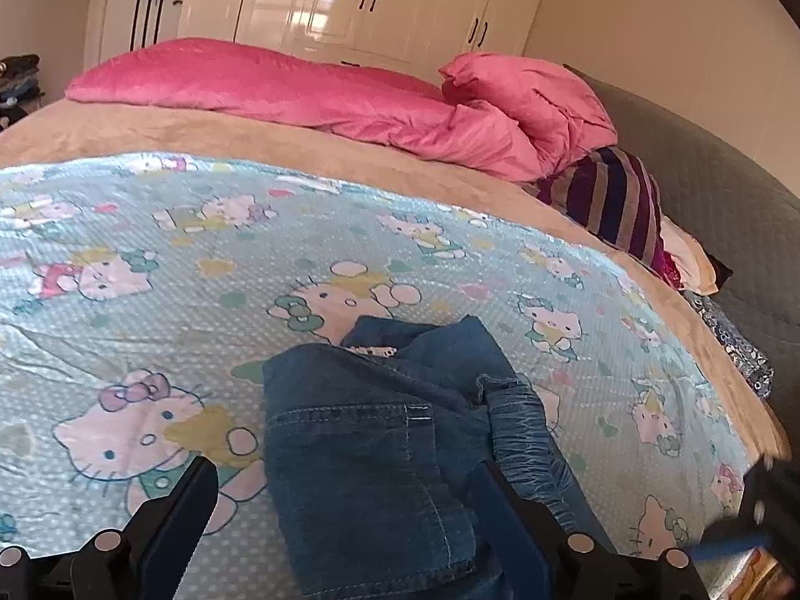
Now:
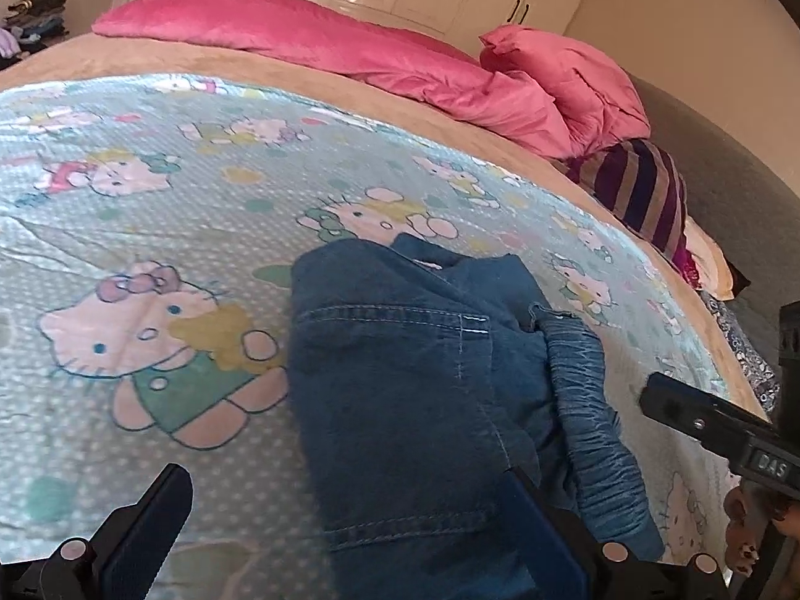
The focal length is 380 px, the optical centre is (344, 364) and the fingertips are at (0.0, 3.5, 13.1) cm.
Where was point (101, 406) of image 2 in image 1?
[118, 505]
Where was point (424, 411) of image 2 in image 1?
[371, 500]
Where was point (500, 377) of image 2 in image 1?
[444, 455]
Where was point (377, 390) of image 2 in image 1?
[335, 482]
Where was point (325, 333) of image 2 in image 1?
[291, 435]
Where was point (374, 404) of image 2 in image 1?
[332, 494]
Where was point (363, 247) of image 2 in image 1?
[318, 352]
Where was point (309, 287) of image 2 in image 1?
[275, 393]
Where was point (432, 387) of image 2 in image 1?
[380, 475]
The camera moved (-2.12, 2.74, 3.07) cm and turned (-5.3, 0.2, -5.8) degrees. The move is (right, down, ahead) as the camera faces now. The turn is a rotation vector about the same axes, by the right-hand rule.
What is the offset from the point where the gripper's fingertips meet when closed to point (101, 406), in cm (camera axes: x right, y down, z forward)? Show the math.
In image 1: (118, 505)
Lens distortion: too large to triangulate
Estimated depth ≈ 13.2 cm
Right of the camera ≈ -10.0 cm
Down from the camera ≈ 1.8 cm
From the fingertips = (right, down, depth) − fingertips = (-10.0, 1.8, 13.2) − (0.0, 3.5, 13.1) = (-10.0, -1.7, 0.1) cm
If I closed now, would that point be between the fingertips? no
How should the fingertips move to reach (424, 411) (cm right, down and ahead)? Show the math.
In image 1: (371, 500)
Lens distortion: small
Corrected for the turn = (371, 500) rotated by (5.3, -0.2, 5.8) degrees = (357, 463)
Disparity in x = 357 − 424 = -67 px
Pixels from centre = 357 − 344 = 13 px
Depth = (focal length × move right − pixels from centre × move ahead) ÷ disparity = (380 × (-2.12) − 13 × 3.07) ÷ (-67) = (-805.6 − 39.91) ÷ (-67) = -845.51 ÷ (-67) = 12.6 cm
Right of the camera = (x − centre x) × depth ÷ focal length = (424 − 344) × 12.6 ÷ 380 = 2.7 cm
Down from the camera = (y − centre y) × depth ÷ focal length = (411 − 364) × 12.6 ÷ 380 = 1.6 cm
From the fingertips = (right, down, depth) − fingertips = (2.7, 1.6, 12.6) − (0.0, 3.5, 13.1) = (2.7, -1.9, -0.5) cm
If I closed now, would that point be between the fingertips? no
